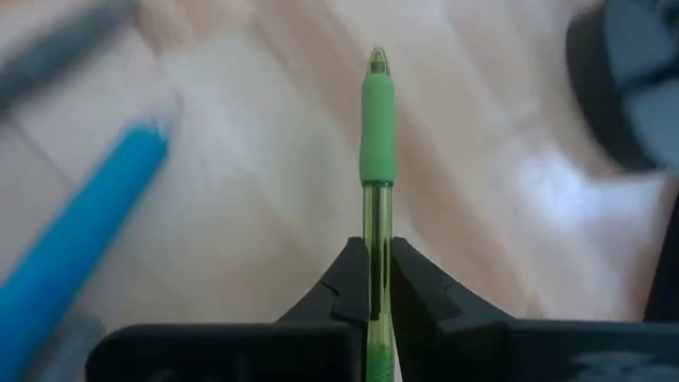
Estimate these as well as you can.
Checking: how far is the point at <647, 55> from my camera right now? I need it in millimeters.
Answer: 269 mm.
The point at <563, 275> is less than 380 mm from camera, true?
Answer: Yep.
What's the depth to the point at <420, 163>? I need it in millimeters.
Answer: 168 mm.
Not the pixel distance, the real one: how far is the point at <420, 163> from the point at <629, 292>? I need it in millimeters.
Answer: 202 mm.
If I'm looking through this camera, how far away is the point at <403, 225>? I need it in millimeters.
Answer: 156 mm.
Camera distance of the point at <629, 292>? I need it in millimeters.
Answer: 244 mm.
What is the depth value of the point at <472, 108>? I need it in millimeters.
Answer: 196 mm.
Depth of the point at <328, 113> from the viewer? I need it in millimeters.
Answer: 148 mm.
